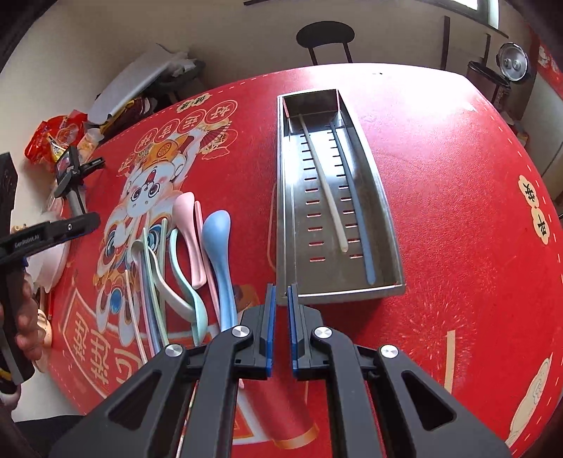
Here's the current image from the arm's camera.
is the surface at (x=149, y=383) nearer to camera compared to the surface at (x=260, y=258)
True or false?
Answer:
True
Looking at this photo, is the surface at (x=248, y=118) farther from the camera than the surface at (x=333, y=100)? True or false?
Answer:
True
If I'm looking through this camera, how far away is the surface at (x=407, y=134) (millimetres)?
Answer:
241 millimeters
depth of the surface at (x=331, y=89)
Use millimetres.
Answer:
257 millimeters
